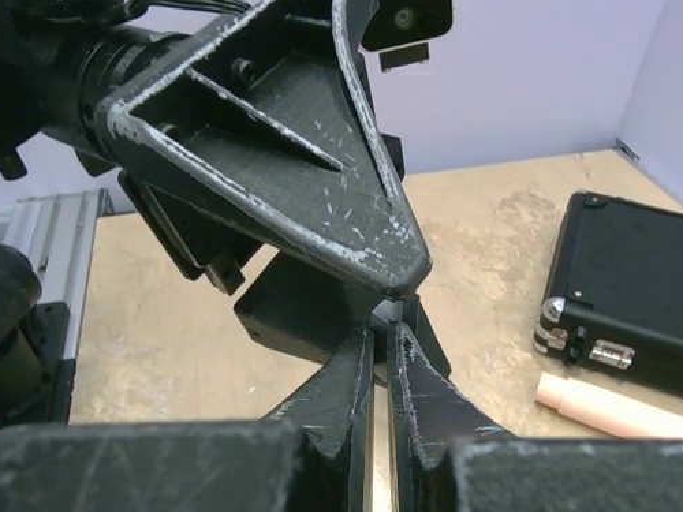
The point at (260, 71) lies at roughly 6 inches from the camera.
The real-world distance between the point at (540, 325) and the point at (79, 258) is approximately 18 inches.
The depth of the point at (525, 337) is 19 inches.
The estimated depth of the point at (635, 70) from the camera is 29 inches.
